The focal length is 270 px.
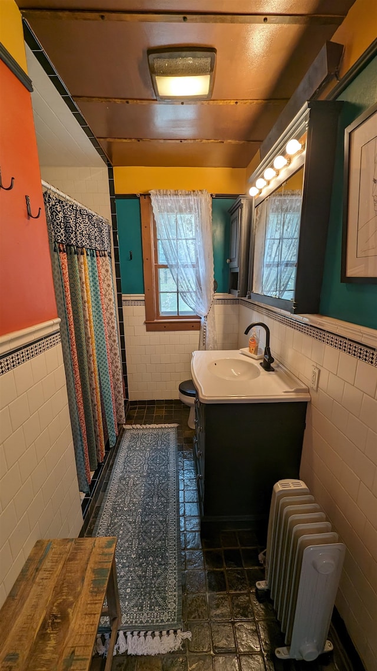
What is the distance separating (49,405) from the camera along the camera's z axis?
1229 millimetres

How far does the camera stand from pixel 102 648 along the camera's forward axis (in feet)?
3.56

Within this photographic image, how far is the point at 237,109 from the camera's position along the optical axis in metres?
1.70

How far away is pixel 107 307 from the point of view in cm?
225

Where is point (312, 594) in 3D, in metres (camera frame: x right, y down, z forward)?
(0.42, 0.88, 0.92)

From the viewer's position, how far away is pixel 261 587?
126 cm

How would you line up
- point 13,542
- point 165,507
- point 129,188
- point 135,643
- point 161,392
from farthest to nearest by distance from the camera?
1. point 161,392
2. point 129,188
3. point 165,507
4. point 135,643
5. point 13,542

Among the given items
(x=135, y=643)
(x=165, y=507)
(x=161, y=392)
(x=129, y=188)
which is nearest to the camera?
(x=135, y=643)

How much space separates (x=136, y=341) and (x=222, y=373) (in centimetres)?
134

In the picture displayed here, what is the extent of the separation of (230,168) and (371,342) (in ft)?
7.74

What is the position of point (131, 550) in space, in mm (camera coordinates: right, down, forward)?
(-313, 1169, 1472)

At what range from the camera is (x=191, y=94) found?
1513 millimetres

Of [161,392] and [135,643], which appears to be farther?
[161,392]

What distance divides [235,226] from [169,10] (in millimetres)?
1463

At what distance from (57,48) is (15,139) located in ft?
2.04

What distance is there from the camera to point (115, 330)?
2.43 meters

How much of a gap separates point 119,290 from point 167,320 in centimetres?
58

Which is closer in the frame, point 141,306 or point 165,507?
point 165,507

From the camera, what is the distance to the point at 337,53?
1.06 metres

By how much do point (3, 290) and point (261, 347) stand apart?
5.48ft

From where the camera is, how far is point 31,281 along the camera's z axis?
3.64 feet

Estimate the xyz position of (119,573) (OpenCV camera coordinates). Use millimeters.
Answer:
(-348, 1206, 1371)

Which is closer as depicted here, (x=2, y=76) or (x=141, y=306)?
(x=2, y=76)
